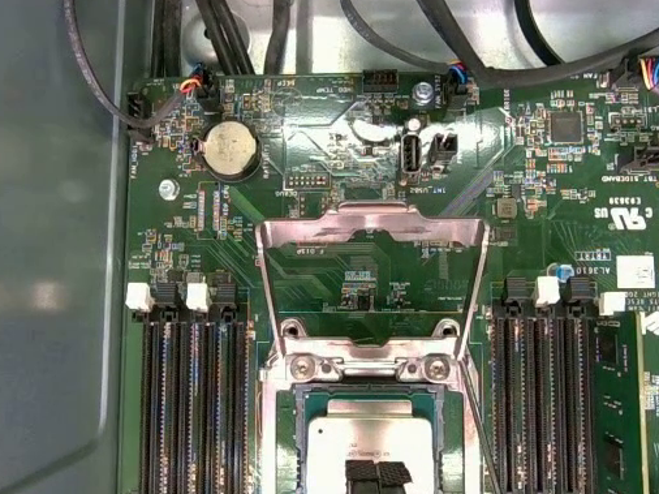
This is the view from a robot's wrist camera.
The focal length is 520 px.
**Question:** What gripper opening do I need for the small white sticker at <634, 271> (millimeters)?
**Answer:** Around 13 mm, I'd say.

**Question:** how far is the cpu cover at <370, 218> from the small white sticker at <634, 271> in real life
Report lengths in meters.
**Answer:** I get 0.096 m.

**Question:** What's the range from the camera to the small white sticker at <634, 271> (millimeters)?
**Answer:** 181 mm or so.

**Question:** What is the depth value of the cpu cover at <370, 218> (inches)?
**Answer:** About 7.0 in.

